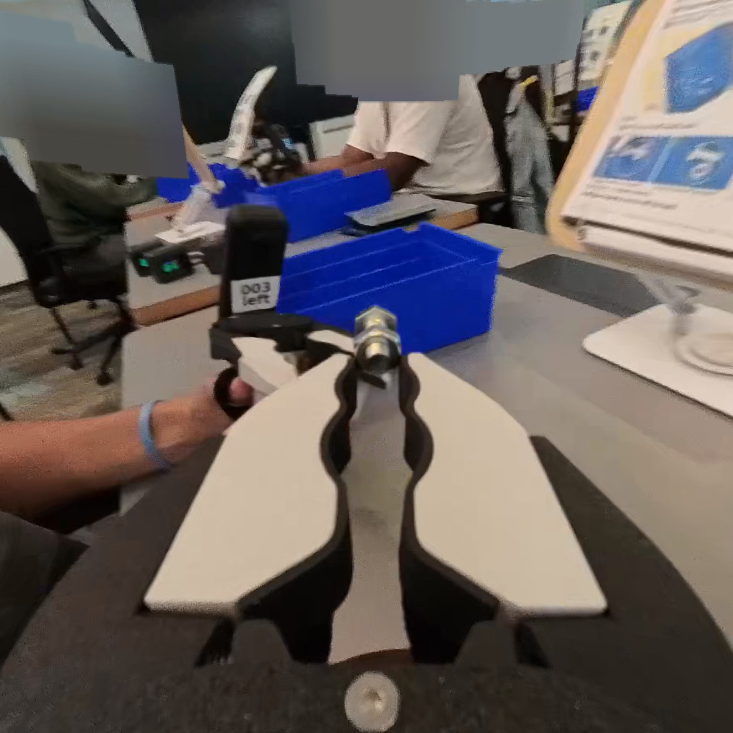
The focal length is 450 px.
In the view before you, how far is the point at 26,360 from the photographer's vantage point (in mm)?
2816

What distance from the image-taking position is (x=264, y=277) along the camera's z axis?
360mm

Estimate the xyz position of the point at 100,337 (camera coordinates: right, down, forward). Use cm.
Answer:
(-150.0, -15.2, 259.5)

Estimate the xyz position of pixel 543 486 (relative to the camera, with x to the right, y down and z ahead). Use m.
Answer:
(0.033, 0.022, 0.080)

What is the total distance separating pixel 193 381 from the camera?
590mm

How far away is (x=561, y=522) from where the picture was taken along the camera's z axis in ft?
0.239

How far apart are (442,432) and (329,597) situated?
40mm

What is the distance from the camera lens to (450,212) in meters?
1.015

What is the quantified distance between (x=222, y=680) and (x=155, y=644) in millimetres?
13

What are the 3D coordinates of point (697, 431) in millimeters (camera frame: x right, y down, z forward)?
(273, 54, 355)

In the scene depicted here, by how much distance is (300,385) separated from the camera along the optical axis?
0.365 ft

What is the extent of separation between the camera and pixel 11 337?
3259 mm

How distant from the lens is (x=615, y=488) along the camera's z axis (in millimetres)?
320

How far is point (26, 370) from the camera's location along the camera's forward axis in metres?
2.681
